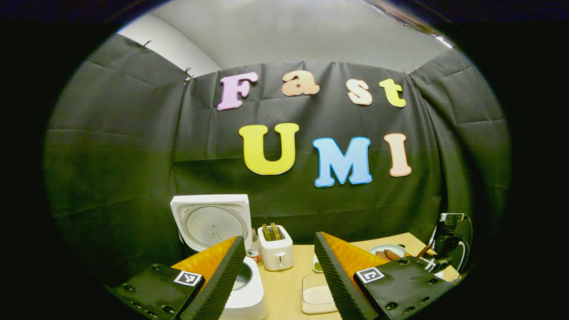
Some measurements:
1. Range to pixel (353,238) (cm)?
85.9
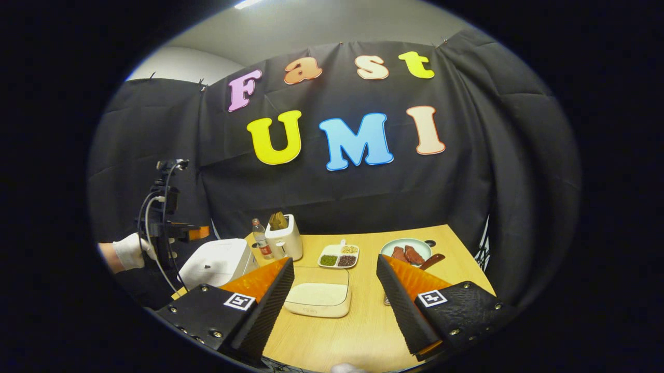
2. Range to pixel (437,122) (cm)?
69.7
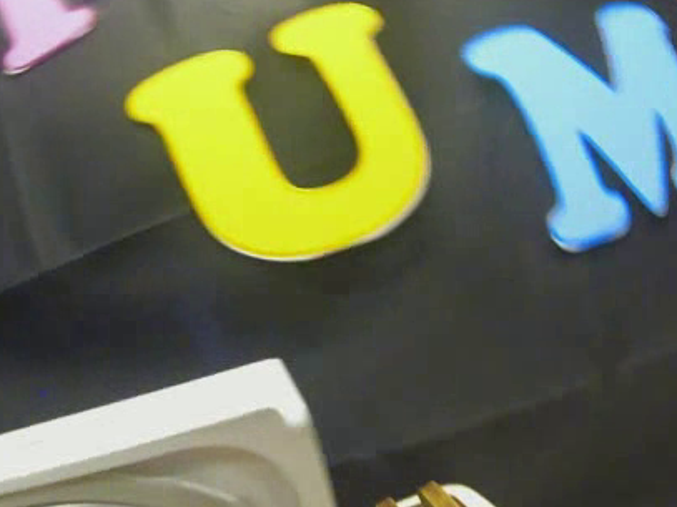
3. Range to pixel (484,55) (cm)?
60.5
